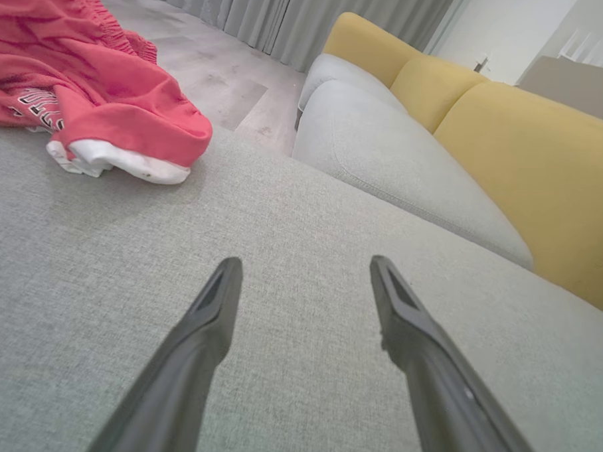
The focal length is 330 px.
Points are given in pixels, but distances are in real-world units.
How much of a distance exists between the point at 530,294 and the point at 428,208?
278mm

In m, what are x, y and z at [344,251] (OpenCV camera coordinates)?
(0.038, 0.022, 0.283)

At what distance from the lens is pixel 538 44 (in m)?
1.665

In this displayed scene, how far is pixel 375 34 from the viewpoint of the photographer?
8.431ft

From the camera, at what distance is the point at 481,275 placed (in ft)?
1.222

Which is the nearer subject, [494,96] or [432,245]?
[432,245]

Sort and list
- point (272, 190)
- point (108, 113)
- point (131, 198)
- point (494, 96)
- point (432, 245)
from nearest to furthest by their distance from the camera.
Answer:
point (108, 113), point (131, 198), point (272, 190), point (432, 245), point (494, 96)

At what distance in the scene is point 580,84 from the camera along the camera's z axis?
1313 millimetres

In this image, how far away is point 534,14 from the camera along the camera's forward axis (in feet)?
5.948

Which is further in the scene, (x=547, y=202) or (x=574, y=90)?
(x=574, y=90)

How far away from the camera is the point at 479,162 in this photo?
118.0cm

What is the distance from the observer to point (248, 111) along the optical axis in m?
1.750

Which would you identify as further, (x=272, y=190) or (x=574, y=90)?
(x=574, y=90)

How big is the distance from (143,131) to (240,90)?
6.340 ft

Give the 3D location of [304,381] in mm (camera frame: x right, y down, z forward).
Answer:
(2, 85, 174)

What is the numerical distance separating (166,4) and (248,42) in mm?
845

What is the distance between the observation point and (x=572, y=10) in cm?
152.7

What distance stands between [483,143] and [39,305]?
54.64 inches

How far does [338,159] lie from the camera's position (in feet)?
2.165

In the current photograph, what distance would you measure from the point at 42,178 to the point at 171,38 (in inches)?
99.12

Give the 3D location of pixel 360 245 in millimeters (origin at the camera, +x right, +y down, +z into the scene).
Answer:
(55, 19, 301)

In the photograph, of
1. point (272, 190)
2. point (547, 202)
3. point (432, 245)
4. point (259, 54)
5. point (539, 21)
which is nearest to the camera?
point (272, 190)

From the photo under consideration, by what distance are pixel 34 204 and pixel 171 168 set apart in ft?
0.281
